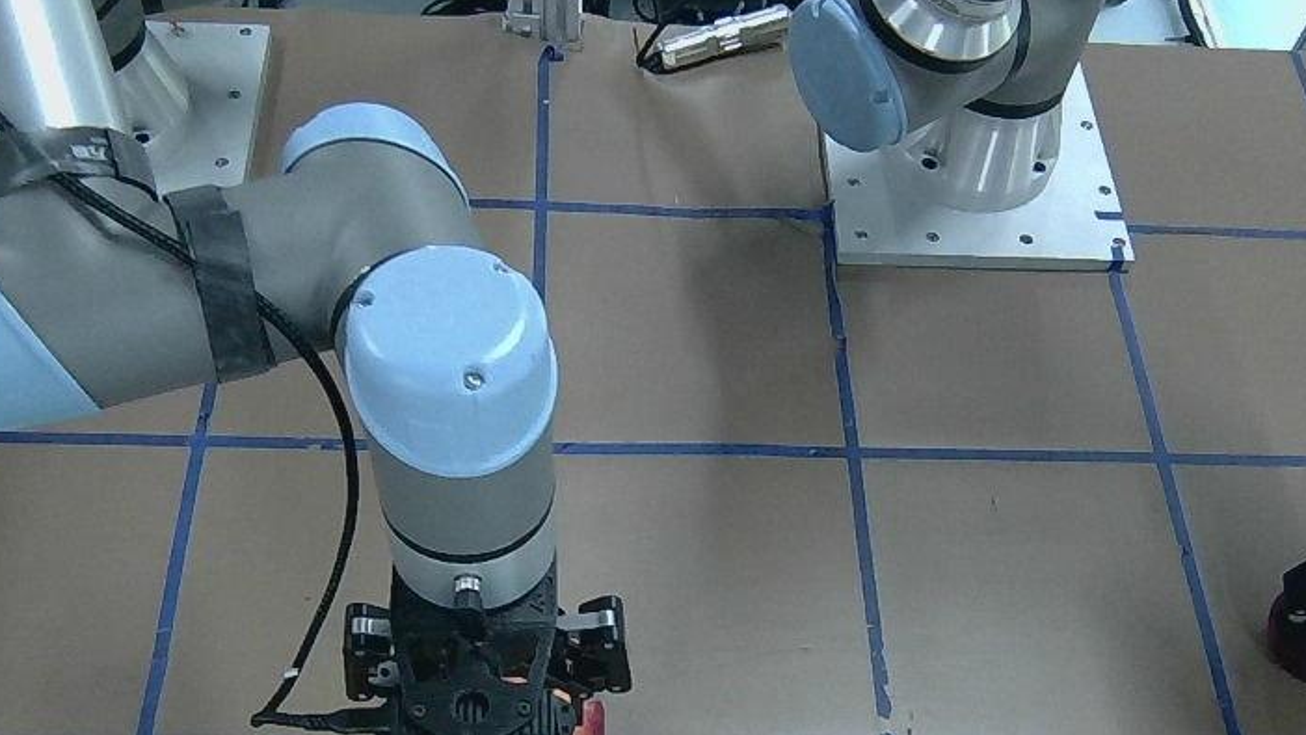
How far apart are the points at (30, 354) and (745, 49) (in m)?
0.85
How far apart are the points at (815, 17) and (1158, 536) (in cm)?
44.7
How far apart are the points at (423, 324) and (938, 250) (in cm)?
71.4
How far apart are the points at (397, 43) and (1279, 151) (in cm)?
79.9
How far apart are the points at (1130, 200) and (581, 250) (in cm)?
48.3
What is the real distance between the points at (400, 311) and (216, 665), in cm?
47.4
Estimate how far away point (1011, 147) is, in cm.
105.9
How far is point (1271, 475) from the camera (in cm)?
98.9
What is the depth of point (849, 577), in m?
0.93
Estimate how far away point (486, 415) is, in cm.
47.1
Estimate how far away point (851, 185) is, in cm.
109.9
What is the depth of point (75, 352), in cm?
51.0
